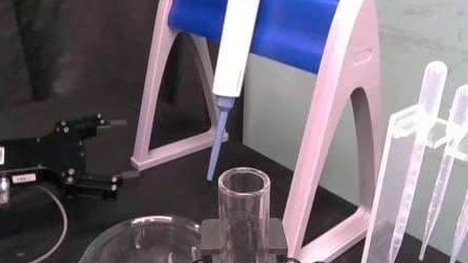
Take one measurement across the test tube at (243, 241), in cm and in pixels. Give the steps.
True size ≈ 1.6 cm
Endpoints: (220, 241), (266, 241)
Apparent size = 266 − 220 = 46 px
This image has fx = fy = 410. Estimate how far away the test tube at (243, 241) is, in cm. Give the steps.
Depth = focal length × true size ÷ apparent size = 410 × 1.6 ÷ 46 = 14.3 cm
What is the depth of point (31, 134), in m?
0.707
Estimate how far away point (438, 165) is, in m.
0.728
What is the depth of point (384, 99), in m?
0.775
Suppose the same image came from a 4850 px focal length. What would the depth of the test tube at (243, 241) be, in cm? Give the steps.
Depth = focal length × true size ÷ apparent size = 4850 × 1.6 ÷ 46 = 168.7 cm
